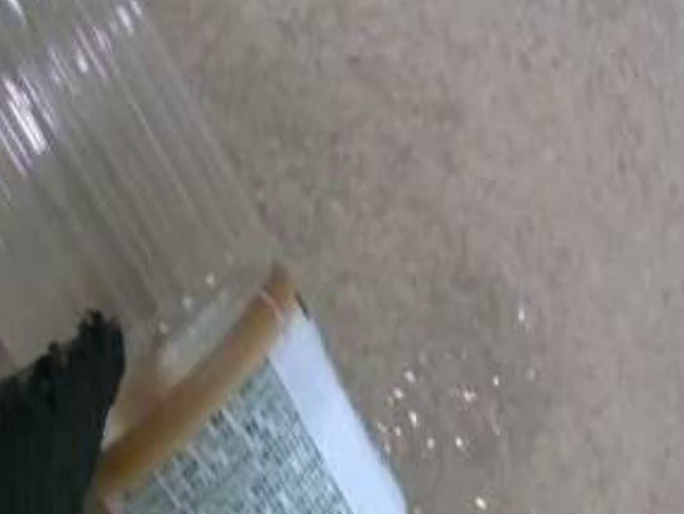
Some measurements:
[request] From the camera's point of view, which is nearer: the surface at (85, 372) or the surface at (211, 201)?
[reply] the surface at (85, 372)
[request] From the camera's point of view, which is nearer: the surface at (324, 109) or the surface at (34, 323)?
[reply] the surface at (34, 323)
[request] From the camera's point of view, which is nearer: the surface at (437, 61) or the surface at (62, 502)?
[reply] the surface at (62, 502)
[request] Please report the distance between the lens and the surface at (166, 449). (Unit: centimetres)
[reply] 15.1 cm
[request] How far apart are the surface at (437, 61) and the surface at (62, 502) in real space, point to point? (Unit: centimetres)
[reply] 21.8 cm
